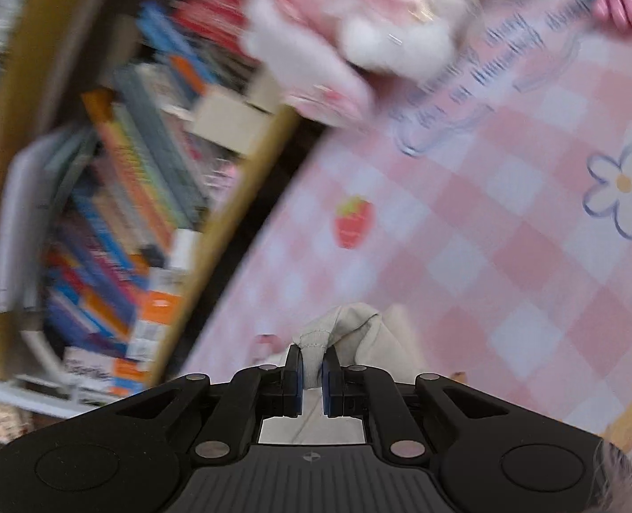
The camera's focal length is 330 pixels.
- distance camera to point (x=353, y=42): 0.175 meters
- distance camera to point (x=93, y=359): 0.433 meters
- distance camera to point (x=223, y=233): 0.353 meters
